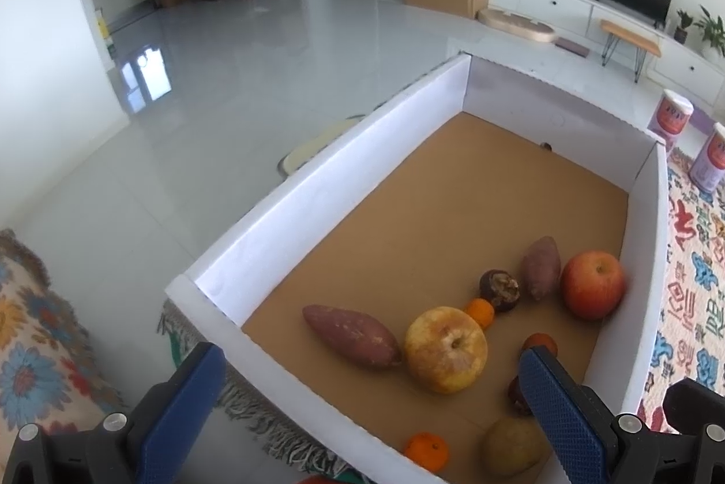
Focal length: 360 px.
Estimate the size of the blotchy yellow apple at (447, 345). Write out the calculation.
Physical size ≈ 6.2 cm
Opposite edges: (419, 381), (471, 317)
Size in pixels = √((471 - 419)² + (381 - 317)²) = 82 px
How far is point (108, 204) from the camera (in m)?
1.178
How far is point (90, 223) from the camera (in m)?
1.120
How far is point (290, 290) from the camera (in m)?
0.332
